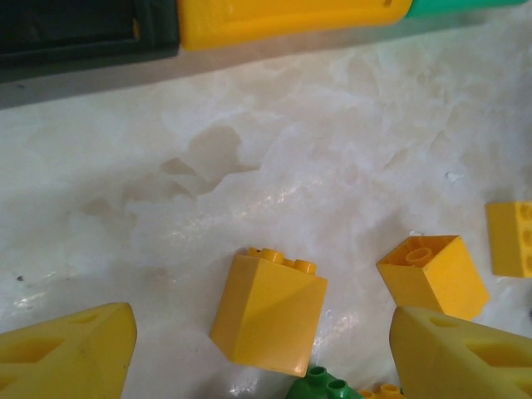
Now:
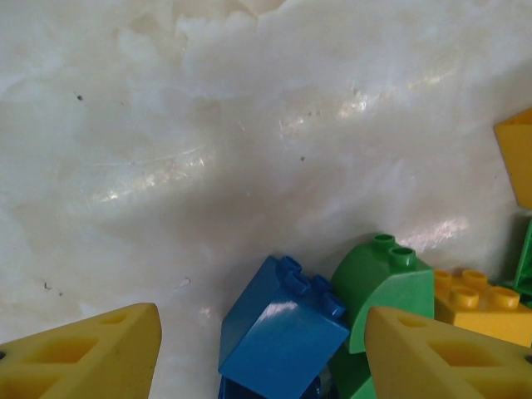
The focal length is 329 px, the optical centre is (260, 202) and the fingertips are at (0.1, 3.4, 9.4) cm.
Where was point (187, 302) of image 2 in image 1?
out of view
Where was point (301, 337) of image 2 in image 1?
out of view
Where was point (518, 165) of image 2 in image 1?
[398, 292]
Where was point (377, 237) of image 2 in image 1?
[311, 371]
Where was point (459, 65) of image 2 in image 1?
[346, 223]
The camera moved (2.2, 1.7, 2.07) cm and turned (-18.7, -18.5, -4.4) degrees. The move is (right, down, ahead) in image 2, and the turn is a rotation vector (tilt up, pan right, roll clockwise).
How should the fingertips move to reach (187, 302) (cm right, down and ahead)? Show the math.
Same point in image 1: out of view, so can't triangulate
Depth by eye ≈ 14.2 cm
Right of the camera = (x − centre x) × depth ÷ focal length = (187 − 260) × 14.2 ÷ 329 = -3.2 cm
Down from the camera = (y − centre y) × depth ÷ focal length = (302 − 202) × 14.2 ÷ 329 = 4.3 cm
From the fingertips = (right, down, depth) − fingertips = (-3.2, 4.3, 14.2) − (0.1, 3.4, 9.4) = (-3.3, 0.9, 4.8) cm
Between the fingers? no
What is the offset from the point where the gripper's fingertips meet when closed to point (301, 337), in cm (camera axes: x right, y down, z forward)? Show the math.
Same point in image 1: out of view, so can't triangulate
Depth by eye ≈ 11.4 cm
Right of the camera = (x − centre x) × depth ÷ focal length = (301 − 260) × 11.4 ÷ 329 = 1.4 cm
Down from the camera = (y − centre y) × depth ÷ focal length = (337 − 202) × 11.4 ÷ 329 = 4.7 cm
From the fingertips = (right, down, depth) − fingertips = (1.4, 4.7, 11.4) − (0.1, 3.4, 9.4) = (1.3, 1.3, 2.0) cm
Between the fingers? no
